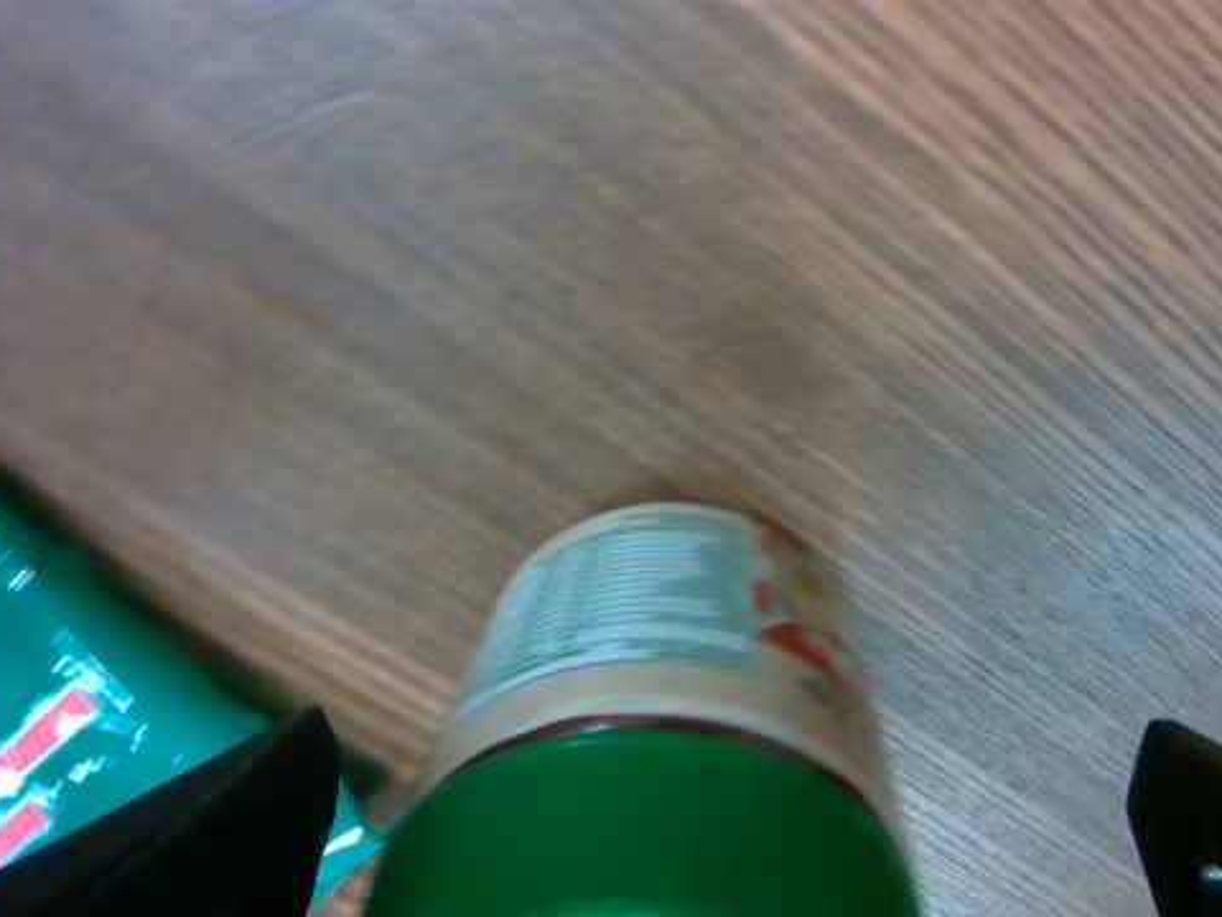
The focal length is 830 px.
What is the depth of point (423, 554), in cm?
15.0
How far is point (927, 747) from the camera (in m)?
0.168
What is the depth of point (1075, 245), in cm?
13.2
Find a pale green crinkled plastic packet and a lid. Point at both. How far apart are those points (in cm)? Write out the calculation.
Pale green crinkled plastic packet: at (75, 711), depth: about 14.5 cm
Lid: at (647, 824), depth: about 7.9 cm
Difference across the image: about 10.9 cm
Depth difference = 14.5 - 7.9 = 6.6 cm
Distance = sqrt(difference across the image^2 + depth difference^2) = sqrt(10.9^2 + 6.6^2) = 12.7 cm
